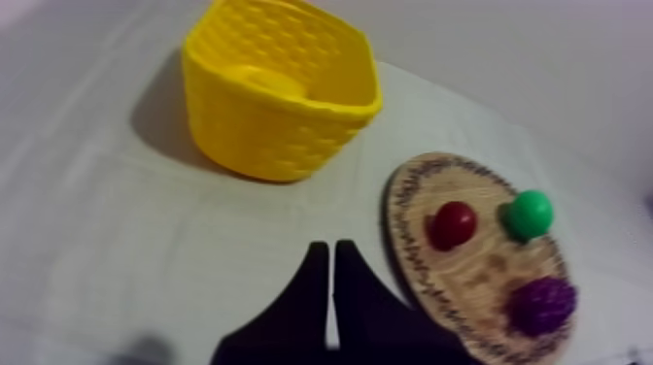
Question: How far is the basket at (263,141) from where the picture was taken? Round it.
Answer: 0.33m.

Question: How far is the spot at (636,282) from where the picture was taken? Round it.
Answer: 0.57m.

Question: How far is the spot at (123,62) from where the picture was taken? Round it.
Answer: 0.42m.

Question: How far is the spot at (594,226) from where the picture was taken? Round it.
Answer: 0.64m.

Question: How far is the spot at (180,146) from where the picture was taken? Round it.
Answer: 0.37m.

